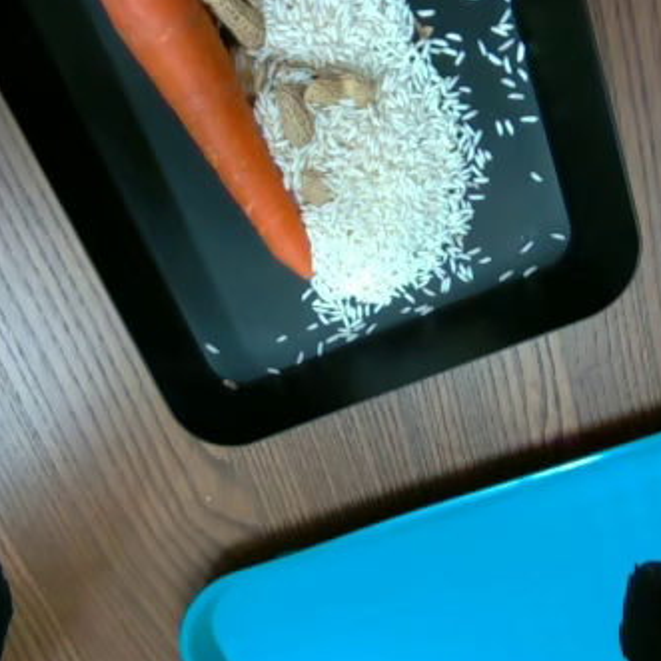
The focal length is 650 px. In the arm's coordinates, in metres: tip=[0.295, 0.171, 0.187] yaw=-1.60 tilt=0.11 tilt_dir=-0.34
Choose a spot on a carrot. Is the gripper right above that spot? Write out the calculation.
Carrot: pixel (166, 28)
Going straight down, the gripper lands at: (301, 282)
Offset right in the picture ≈ -0.046 m
Offset up in the picture ≈ 0.093 m
Picture right, in the arm's axes = (cos(yaw), sin(yaw)) = (cos(-1.60), sin(-1.60)) = (-0.029, -1.000)
Picture up, in the arm's axes = (-sin(yaw), cos(yaw)) = (1.000, -0.029)
Move = offset right × picture right + offset up × picture up = -0.046 × (-0.029, -1.000) + 0.093 × (1.000, -0.029) = (0.094, 0.043) m
Goal = tip + move = (0.295, 0.171) + (0.094, 0.043) = (0.389, 0.214) m
Length of the move = √(0.094² + 0.043²) = 0.103 m
Lined up (within 0.02 m)? 0.103 ≥ 0.02, so no
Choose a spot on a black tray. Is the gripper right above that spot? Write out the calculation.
Black tray: pixel (192, 276)
Going straight down, the gripper lands at: (301, 282)
Offset right in the picture ≈ -0.046 m
Offset up in the picture ≈ 0.002 m
Picture right, in the arm's axes = (cos(yaw), sin(yaw)) = (cos(-1.60), sin(-1.60)) = (-0.029, -1.000)
Picture up, in the arm's axes = (-sin(yaw), cos(yaw)) = (1.000, -0.029)
Move = offset right × picture right + offset up × picture up = -0.046 × (-0.029, -1.000) + 0.002 × (1.000, -0.029) = (0.003, 0.046) m
Goal = tip + move = (0.295, 0.171) + (0.003, 0.046) = (0.298, 0.217) m
Length of the move = √(0.003² + 0.046²) = 0.046 m
Lined up (within 0.02 m)? 0.046 ≥ 0.02, so no
